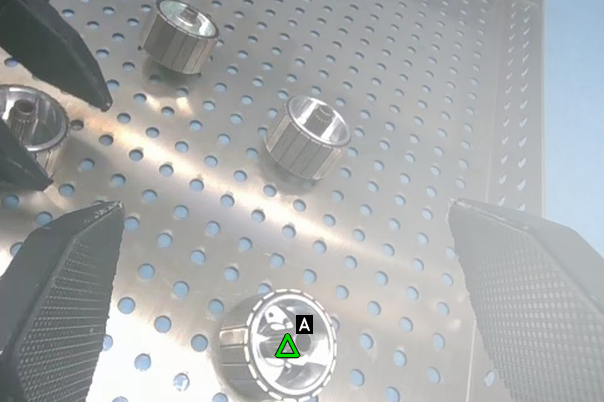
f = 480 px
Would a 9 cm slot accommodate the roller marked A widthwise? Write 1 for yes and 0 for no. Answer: 1
